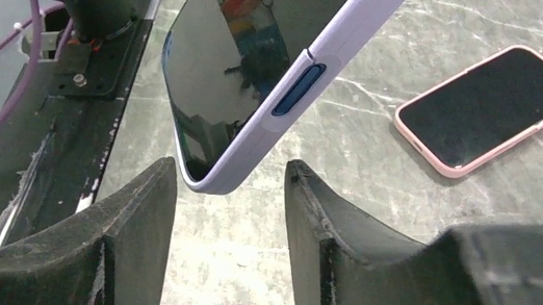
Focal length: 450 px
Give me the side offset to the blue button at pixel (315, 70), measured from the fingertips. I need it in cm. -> 2.1 centimetres to the right
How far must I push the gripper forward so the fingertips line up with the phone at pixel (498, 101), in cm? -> 16.8 centimetres
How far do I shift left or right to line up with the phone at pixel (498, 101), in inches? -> 8.4 inches to the right
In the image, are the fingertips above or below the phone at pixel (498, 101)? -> Below
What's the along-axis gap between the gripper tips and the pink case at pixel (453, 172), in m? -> 0.106 metres
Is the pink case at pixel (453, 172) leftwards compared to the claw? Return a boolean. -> False
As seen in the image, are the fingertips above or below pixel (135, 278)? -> Above
